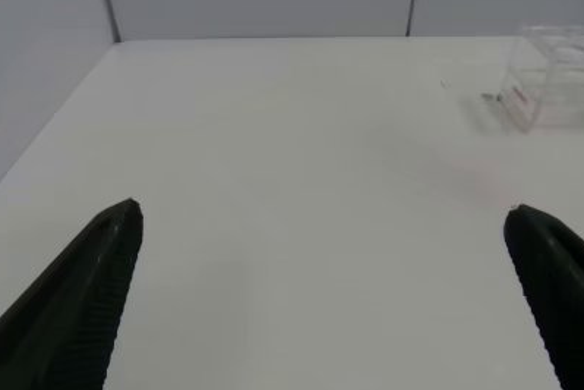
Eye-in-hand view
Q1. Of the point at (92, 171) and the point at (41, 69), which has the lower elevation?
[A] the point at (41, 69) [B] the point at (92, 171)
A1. B

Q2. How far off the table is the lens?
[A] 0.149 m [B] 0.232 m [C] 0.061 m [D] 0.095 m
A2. B

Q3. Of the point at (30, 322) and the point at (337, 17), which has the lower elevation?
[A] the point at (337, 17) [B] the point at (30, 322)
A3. A

